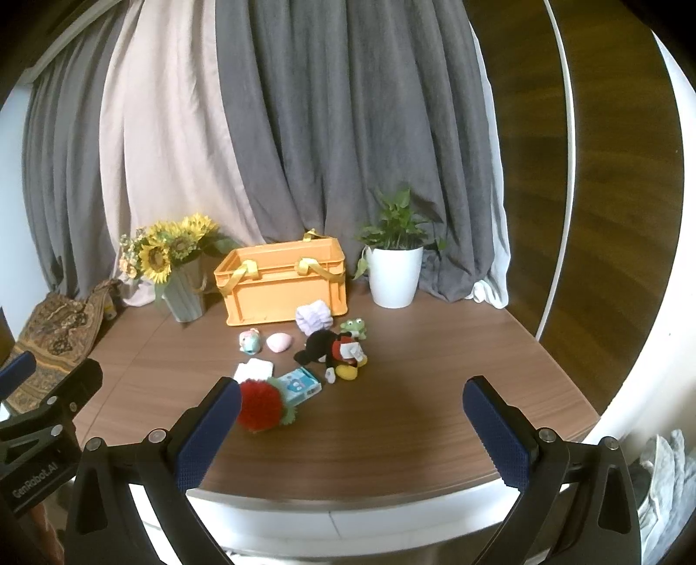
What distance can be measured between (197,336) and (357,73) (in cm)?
77.6

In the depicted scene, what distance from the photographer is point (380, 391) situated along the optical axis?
0.42 m

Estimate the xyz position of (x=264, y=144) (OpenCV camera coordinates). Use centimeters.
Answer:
(-21.6, -38.2, 56.0)

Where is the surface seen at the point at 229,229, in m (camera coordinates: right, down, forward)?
(-0.344, -0.195, 0.679)

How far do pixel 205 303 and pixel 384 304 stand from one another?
488mm

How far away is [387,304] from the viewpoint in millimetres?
656

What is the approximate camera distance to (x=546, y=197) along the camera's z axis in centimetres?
41.8

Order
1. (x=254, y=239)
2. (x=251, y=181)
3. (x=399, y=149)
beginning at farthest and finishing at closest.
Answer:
(x=254, y=239) → (x=251, y=181) → (x=399, y=149)

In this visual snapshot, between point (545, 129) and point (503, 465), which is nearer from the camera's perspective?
point (503, 465)

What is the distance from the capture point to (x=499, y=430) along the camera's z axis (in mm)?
73

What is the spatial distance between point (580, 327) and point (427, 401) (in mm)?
328

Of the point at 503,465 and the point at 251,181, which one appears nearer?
the point at 503,465

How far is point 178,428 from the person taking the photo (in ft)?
0.23

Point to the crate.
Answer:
[283,291]

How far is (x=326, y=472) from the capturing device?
11.55 inches

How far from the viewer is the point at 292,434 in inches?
13.67

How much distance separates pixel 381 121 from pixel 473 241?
14.87 inches

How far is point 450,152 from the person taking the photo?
0.50 meters
